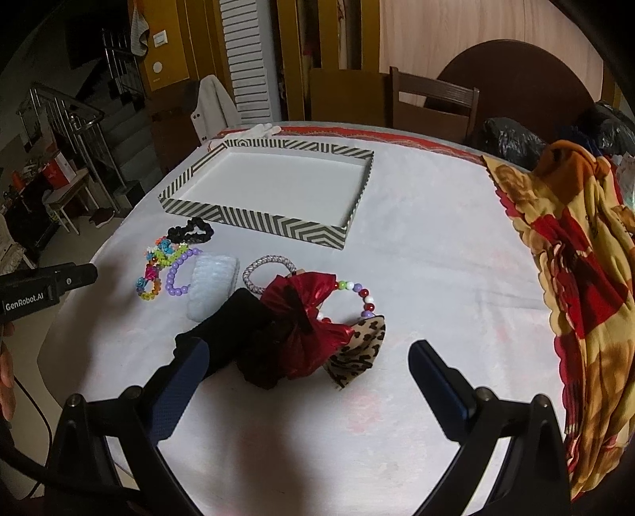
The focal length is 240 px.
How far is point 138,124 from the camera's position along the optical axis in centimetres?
201.2

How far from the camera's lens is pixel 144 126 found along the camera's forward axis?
2.085 m

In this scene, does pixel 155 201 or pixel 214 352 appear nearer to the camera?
pixel 214 352

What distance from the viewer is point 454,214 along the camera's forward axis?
0.337 metres

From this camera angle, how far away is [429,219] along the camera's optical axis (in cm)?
33.1

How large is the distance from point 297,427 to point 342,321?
114mm

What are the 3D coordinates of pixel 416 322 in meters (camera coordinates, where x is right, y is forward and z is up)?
(0.116, 0.235, -0.054)

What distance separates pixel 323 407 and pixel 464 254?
27.0cm

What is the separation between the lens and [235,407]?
0.636 feet

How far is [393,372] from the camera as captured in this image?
0.679 ft

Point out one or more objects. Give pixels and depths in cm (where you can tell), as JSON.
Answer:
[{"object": "red bow", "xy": [307, 310], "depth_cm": 20.7}, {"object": "patterned cloth", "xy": [575, 258]}, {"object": "leopard bow", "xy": [357, 349], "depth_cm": 19.5}]

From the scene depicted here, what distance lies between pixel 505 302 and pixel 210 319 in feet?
1.160

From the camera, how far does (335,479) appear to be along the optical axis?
0.491ft

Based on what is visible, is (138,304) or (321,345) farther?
(138,304)

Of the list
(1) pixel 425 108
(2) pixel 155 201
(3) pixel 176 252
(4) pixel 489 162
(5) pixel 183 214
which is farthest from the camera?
(1) pixel 425 108

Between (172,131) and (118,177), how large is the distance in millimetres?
1387

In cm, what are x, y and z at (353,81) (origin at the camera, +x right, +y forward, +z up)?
(19.7, 77.0, 79.5)

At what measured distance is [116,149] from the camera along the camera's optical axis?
1696 mm
